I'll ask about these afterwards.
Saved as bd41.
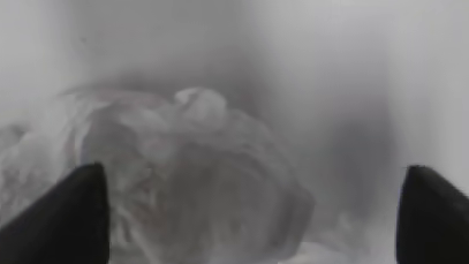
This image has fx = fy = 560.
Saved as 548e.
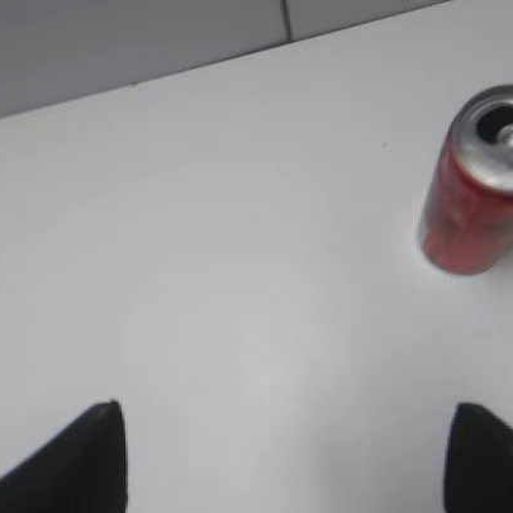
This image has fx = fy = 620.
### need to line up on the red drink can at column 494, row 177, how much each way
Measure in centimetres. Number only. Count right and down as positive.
9.2, -2.2

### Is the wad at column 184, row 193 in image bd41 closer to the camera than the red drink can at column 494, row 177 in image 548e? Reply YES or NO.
YES.

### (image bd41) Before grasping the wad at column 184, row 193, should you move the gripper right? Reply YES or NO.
NO.

